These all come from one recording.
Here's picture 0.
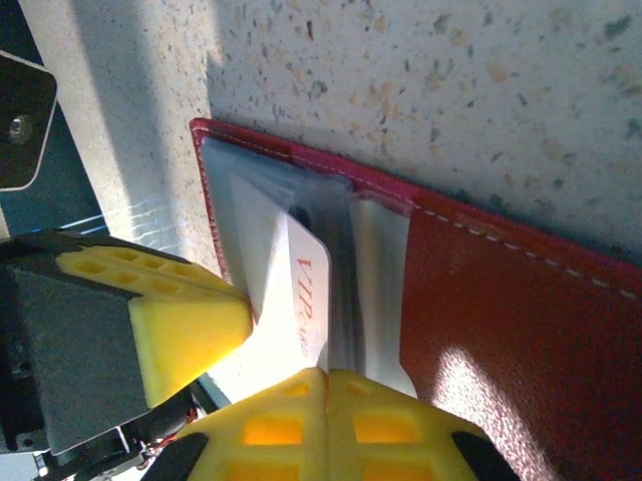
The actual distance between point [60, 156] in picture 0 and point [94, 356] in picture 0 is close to 22.7in.
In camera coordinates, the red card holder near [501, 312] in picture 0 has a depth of 2.5in.
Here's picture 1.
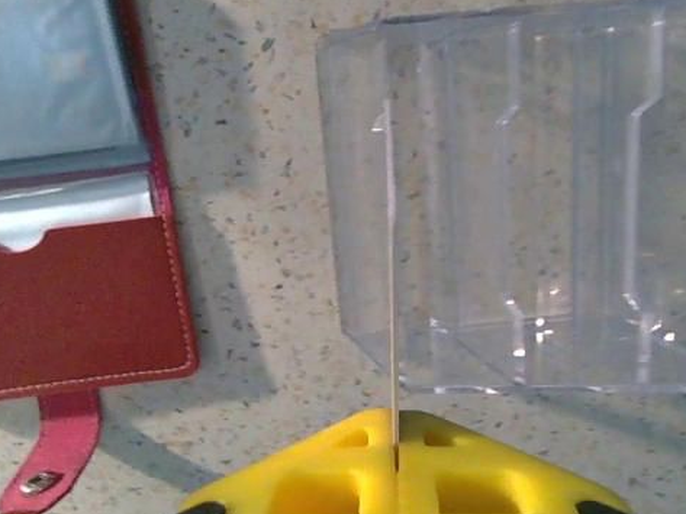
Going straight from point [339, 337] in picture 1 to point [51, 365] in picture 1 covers 3.9in.
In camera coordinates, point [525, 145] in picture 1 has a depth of 7.4in.
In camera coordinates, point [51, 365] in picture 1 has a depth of 8.1in.
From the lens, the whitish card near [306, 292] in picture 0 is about 3.8in away.
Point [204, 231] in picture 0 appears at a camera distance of 7.7in.
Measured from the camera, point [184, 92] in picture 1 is 7.4in away.
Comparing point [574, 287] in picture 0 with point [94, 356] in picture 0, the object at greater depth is point [94, 356] in picture 0.
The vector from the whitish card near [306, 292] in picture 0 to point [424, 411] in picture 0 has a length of 1.5in.
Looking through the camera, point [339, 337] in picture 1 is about 8.3in away.
